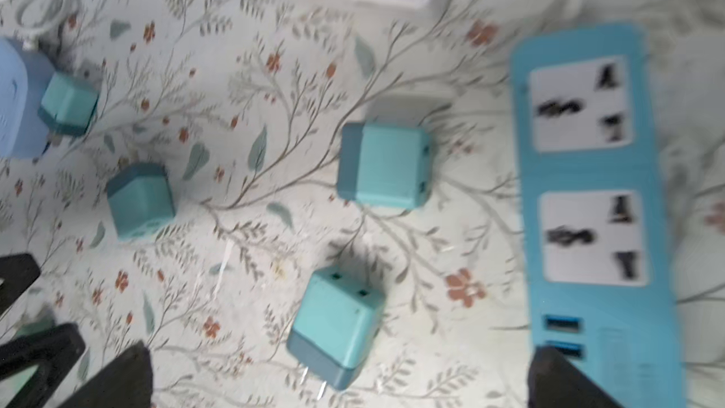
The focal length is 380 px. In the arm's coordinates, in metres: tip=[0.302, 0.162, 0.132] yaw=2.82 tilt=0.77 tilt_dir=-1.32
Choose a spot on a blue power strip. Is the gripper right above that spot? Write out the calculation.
Blue power strip: at (587, 195)
Where the gripper would land: (443, 284)
Offset right in the image ≈ 0.066 m
Offset up in the image ≈ 0.041 m
Image right, in the arm's axes = (cos(yaw), sin(yaw)) = (cos(2.82), sin(2.82)) = (-0.949, 0.316)
Image up, in the arm's axes = (-sin(yaw), cos(yaw)) = (-0.316, -0.949)
Move = offset right × image right + offset up × image up = 0.066 × (-0.949, 0.316) + 0.041 × (-0.316, -0.949) = (-0.076, -0.018) m
Target = tip + move = (0.302, 0.162) + (-0.076, -0.018) = (0.226, 0.144) m
Distance to move = √((-0.076)² + (-0.018)²) = 0.078 m
Lined up (within 0.02 m)? 0.078 ≥ 0.02, so no
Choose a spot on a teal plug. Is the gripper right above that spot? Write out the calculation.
Teal plug: at (70, 103)
Where the gripper would land: (443, 284)
Offset right in the image ≈ -0.317 m
Offset up in the image ≈ 0.126 m
Image right, in the arm's axes = (cos(yaw), sin(yaw)) = (cos(2.82), sin(2.82)) = (-0.949, 0.316)
Image up, in the arm's axes = (-sin(yaw), cos(yaw)) = (-0.316, -0.949)
Move = offset right × image right + offset up × image up = -0.317 × (-0.949, 0.316) + 0.126 × (-0.316, -0.949) = (0.261, -0.220) m
Target = tip + move = (0.302, 0.162) + (0.261, -0.220) = (0.563, -0.058) m
Distance to move = √(0.261² + (-0.220)²) = 0.341 m
Lined up (within 0.02 m)? 0.341 ≥ 0.02, so no
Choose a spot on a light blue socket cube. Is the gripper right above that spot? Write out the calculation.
Light blue socket cube: at (12, 100)
Where the gripper would land: (443, 284)
Offset right in the image ≈ -0.389 m
Offset up in the image ≈ 0.134 m
Image right, in the arm's axes = (cos(yaw), sin(yaw)) = (cos(2.82), sin(2.82)) = (-0.949, 0.316)
Image up, in the arm's axes = (-sin(yaw), cos(yaw)) = (-0.316, -0.949)
Move = offset right × image right + offset up × image up = -0.389 × (-0.949, 0.316) + 0.134 × (-0.316, -0.949) = (0.327, -0.250) m
Target = tip + move = (0.302, 0.162) + (0.327, -0.250) = (0.629, -0.088) m
Distance to move = √(0.327² + (-0.250)²) = 0.412 m
Lined up (within 0.02 m)? 0.412 ≥ 0.02, so no
